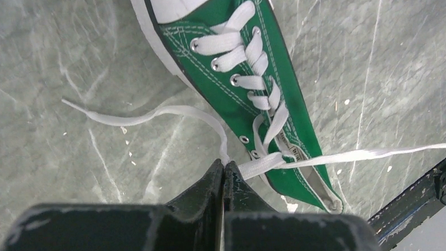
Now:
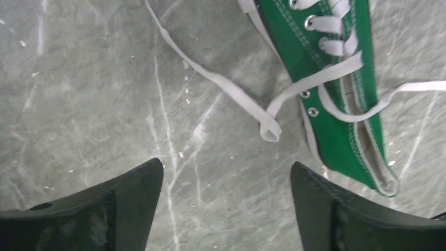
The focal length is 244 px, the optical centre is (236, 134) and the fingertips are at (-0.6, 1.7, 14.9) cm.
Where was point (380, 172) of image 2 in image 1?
[327, 194]
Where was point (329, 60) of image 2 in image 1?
[259, 111]
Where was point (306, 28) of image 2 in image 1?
[232, 85]
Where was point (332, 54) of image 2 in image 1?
[260, 109]
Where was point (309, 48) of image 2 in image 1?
[240, 101]
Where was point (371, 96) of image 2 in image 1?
[307, 126]
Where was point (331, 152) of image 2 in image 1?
[281, 183]
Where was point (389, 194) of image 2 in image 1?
[337, 212]
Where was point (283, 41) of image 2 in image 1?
[214, 98]
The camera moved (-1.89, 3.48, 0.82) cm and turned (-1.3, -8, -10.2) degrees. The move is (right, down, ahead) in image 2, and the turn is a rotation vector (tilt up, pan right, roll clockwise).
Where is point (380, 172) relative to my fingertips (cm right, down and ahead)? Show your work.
Match in image 1: (327, 194)
Lens distortion: small
Corrected for the turn = (327, 194) rotated by (1.3, 8, 10.2) degrees = (355, 211)
Parallax in y = 211 - 172 = 39 px
Pixels from centre = 211 - 134 = 77 px
Depth = (focal length × move down - pixels from centre × move ahead) / parallax = (244 × 3.48 - 77 × 0.82) / 39 = (849.12 - 63.14) / 39 = 785.98 / 39 = 20.2 cm
Right of the camera ≈ 12.1 cm
Down from the camera ≈ 3.2 cm
Offset = (right, down, depth) - fingertips = (12.1, 3.2, 20.2) - (-0.6, 1.7, 14.9) = (12.7, 1.5, 5.3) cm
Between the fingers? no
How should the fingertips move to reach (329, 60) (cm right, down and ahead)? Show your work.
Match in image 1: (259, 111)
Lens distortion: small
Corrected for the turn = (259, 111) rotated by (1.3, 8, 10.2) degrees = (298, 112)
Parallax in y = 112 - 60 = 52 px
Pixels from centre = 112 - 134 = -22 px
Depth = (focal length × move down - pixels from centre × move ahead) / parallax = (244 × 3.48 - (-22) × 0.82) / 52 = (849.12 - (-18.04)) / 52 = 867.16 / 52 = 16.7 cm
Right of the camera = (x - centre x) × depth / focal length = (329 - 236) × 16.7 / 244 = 6.4 cm
Down from the camera = (y - centre y) × depth / focal length = (60 - 134) × 16.7 / 244 = -5.1 cm
Offset = (right, down, depth) - fingertips = (6.4, -5.1, 16.7) - (-0.6, 1.7, 14.9) = (7.0, -6.8, 1.8) cm
Between the fingers? no
